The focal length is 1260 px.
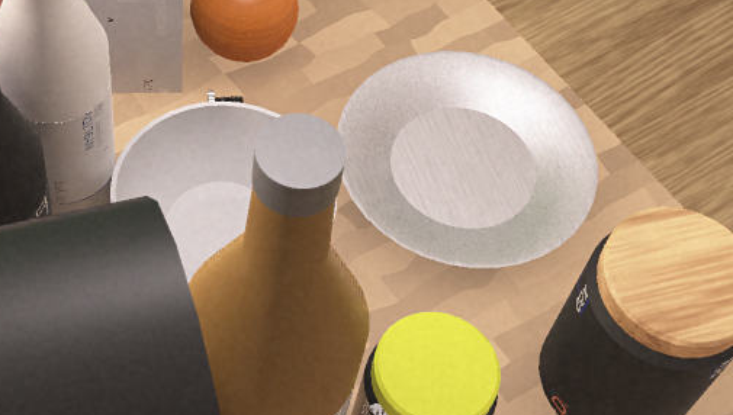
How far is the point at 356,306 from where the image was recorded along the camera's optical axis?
1.614ft

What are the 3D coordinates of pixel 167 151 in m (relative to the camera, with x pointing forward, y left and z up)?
(0.736, 0.117, 0.033)

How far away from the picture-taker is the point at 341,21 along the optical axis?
0.841 meters

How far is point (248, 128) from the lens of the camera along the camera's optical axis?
29.27 inches

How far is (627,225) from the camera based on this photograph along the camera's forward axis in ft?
2.065

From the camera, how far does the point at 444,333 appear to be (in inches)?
24.16

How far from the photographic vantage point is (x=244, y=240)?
45.1 centimetres

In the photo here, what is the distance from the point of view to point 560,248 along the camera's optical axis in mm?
765

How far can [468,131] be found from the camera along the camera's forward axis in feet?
2.621

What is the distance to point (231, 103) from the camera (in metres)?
0.735
